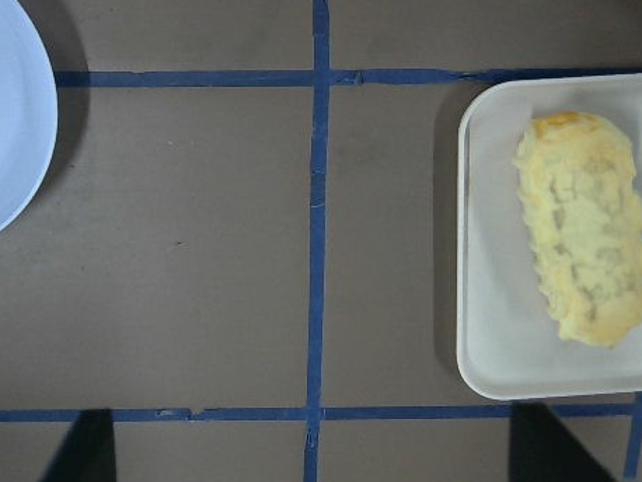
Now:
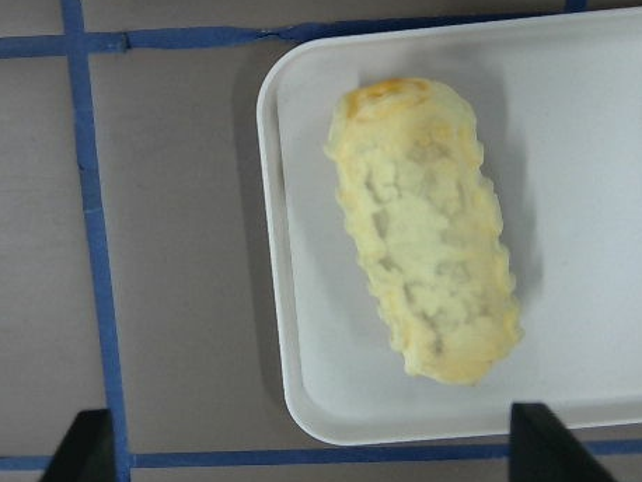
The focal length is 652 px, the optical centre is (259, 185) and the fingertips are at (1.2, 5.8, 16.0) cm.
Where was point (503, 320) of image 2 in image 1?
out of view
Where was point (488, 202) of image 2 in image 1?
[639, 204]
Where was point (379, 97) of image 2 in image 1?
[561, 125]
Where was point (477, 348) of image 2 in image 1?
[622, 316]
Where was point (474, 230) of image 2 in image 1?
[628, 225]
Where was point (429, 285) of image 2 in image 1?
[590, 265]
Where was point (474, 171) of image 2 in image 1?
[630, 181]
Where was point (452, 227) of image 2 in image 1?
[611, 222]
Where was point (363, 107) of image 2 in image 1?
[549, 131]
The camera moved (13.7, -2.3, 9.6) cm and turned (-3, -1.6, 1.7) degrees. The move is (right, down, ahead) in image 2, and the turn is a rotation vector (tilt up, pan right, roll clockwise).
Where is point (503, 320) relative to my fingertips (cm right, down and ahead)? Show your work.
In image 1: out of view, so can't triangulate
Depth ≈ 30.2 cm
Right of the camera = (x − centre x) × depth ÷ focal length = (503 − 259) × 30.2 ÷ 652 = 11.3 cm
Down from the camera = (y − centre y) × depth ÷ focal length = (320 − 185) × 30.2 ÷ 652 = 6.3 cm
Offset = (right, down, depth) − fingertips = (11.3, 6.3, 30.2) − (1.2, 5.8, 16.0) = (10.1, 0.5, 14.2) cm
Would closing now pinch that exact spot? no
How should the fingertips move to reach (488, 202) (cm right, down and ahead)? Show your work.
In image 1: (639, 204)
Lens distortion: small
Without the rotation = (639, 204) rotated by (3, 1.6, -1.7) degrees = (664, 158)
Shift in x = 664 − 488 = 176 px
Pixels from centre = 664 − 259 = 405 px
Depth = (focal length × move right − pixels from centre × move ahead) ÷ shift = (652 × 13.7 − 405 × 9.6) ÷ 176 = (8932.4 − 3888) ÷ 176 = 5044.4 ÷ 176 = 28.7 cm
Right of the camera = (x − centre x) × depth ÷ focal length = (488 − 259) × 28.7 ÷ 652 = 10.1 cm
Down from the camera = (y − centre y) × depth ÷ focal length = (202 − 185) × 28.7 ÷ 652 = 0.7 cm
Offset = (right, down, depth) − fingertips = (10.1, 0.7, 28.7) − (1.2, 5.8, 16.0) = (8.9, -5.1, 12.7) cm
Would closing now pinch that exact spot? no
